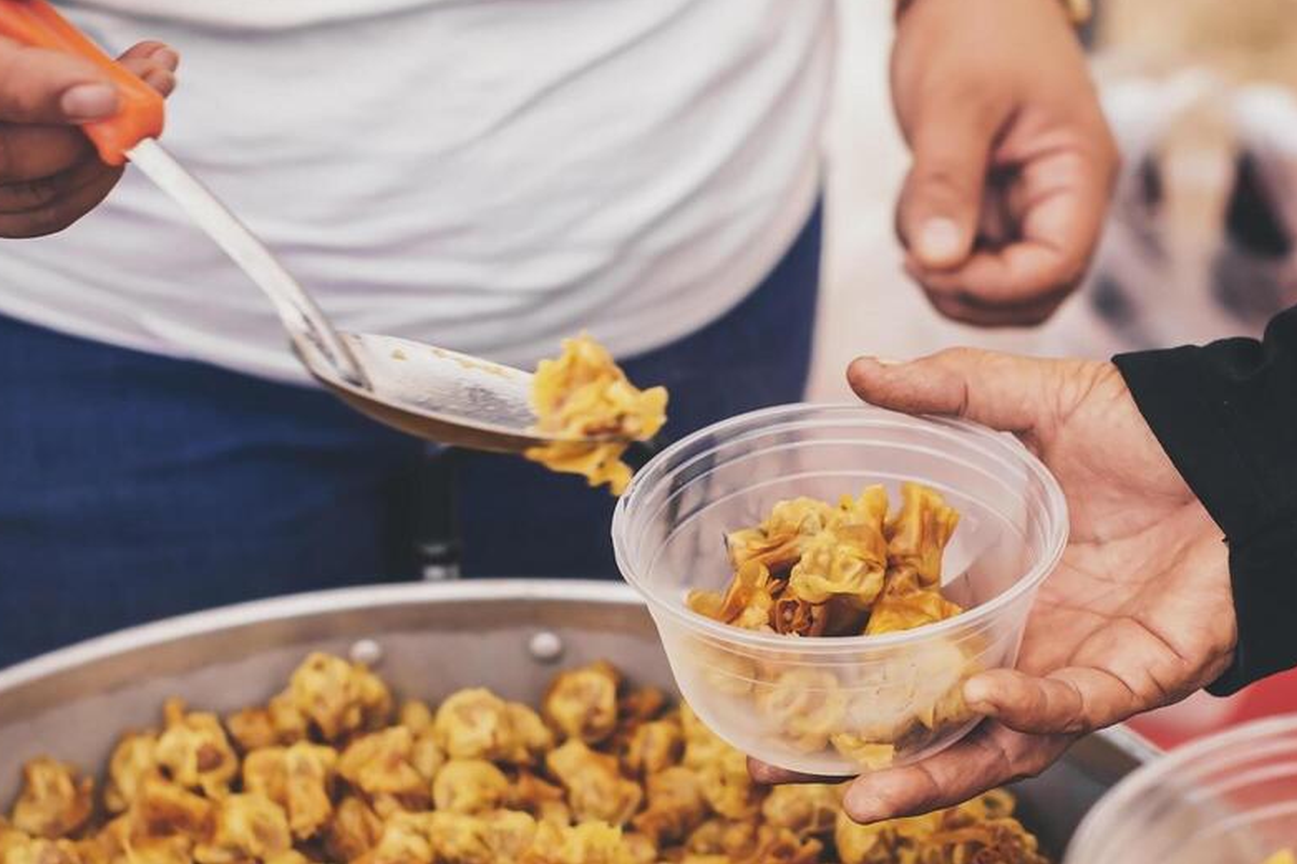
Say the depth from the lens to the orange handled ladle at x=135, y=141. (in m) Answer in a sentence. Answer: From the viewpoint of this photo, the orange handled ladle at x=135, y=141 is 0.643m away.
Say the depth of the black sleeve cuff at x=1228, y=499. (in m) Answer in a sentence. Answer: From the viewpoint of this photo, the black sleeve cuff at x=1228, y=499 is 0.637m away.
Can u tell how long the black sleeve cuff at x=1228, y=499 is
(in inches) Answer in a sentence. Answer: In the real world, the longest dimension of the black sleeve cuff at x=1228, y=499 is about 3.6in.
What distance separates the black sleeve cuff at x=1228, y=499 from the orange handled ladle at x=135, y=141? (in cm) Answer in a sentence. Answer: Measured point to point, the black sleeve cuff at x=1228, y=499 and the orange handled ladle at x=135, y=141 are 30.8cm apart.
